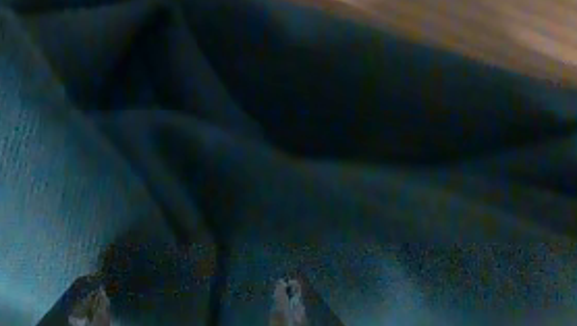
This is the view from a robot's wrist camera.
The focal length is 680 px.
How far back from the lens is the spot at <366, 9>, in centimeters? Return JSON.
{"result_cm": 16}
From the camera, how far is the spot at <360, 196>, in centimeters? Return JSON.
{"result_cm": 14}
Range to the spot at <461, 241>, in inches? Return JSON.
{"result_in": 6}
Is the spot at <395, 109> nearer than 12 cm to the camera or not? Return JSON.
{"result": false}
